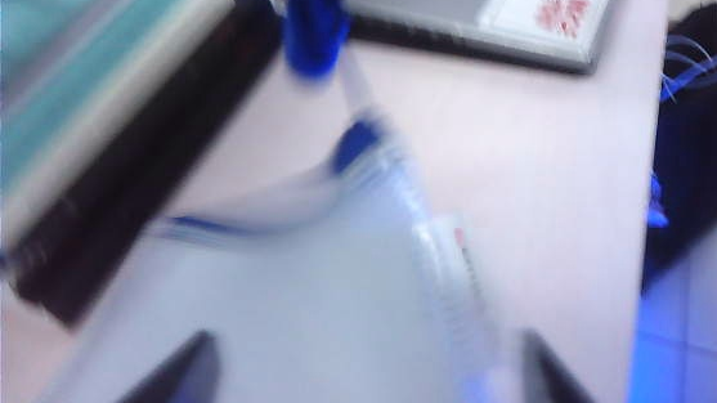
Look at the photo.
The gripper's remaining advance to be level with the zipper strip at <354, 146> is 0.304 m.
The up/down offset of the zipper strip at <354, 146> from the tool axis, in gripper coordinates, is 0.151 m down.
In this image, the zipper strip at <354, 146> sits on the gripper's left.
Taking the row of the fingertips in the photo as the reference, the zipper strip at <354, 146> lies above it.
